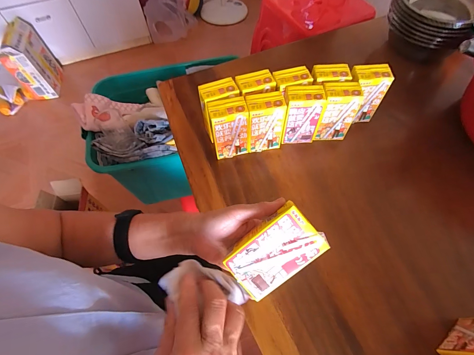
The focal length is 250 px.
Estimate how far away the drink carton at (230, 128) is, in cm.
44.9
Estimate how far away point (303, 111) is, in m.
0.44
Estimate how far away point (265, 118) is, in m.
0.43
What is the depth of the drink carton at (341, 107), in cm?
46.8
